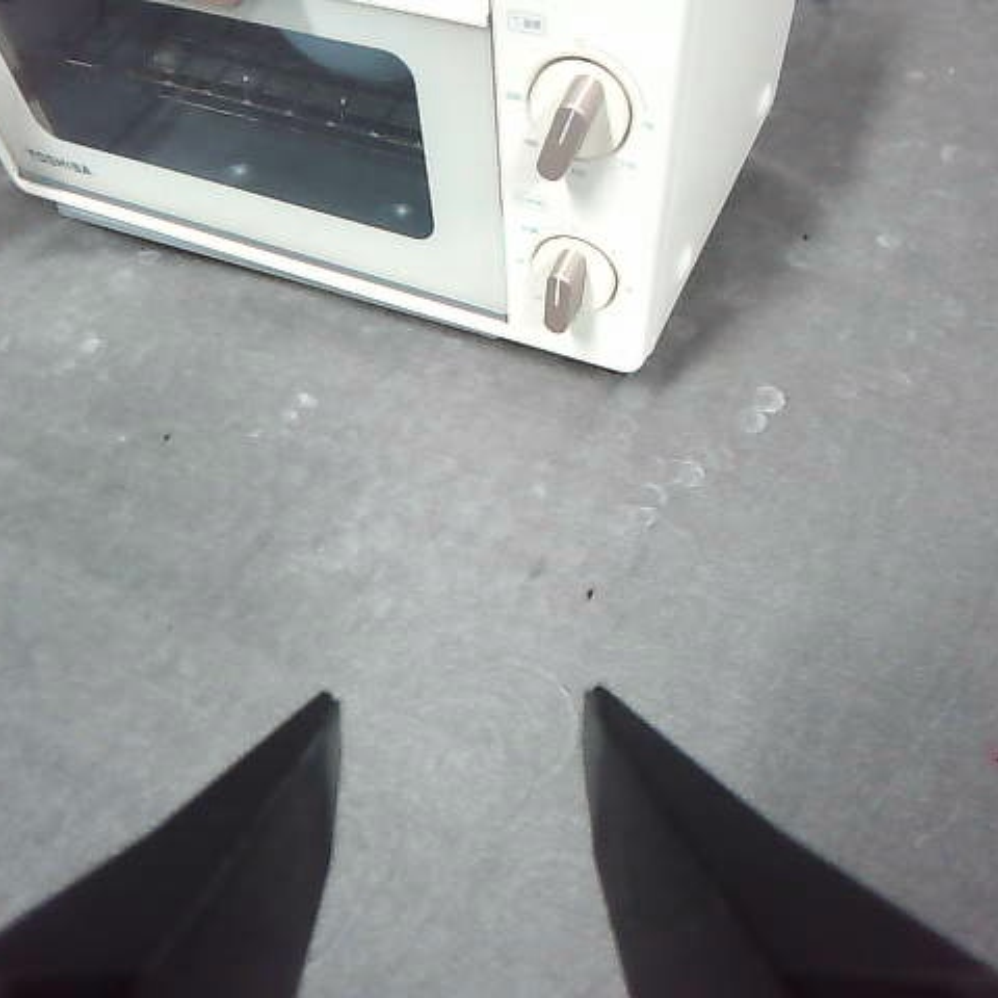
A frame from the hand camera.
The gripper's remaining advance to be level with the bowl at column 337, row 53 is 0.29 meters.
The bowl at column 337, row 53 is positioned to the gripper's left.
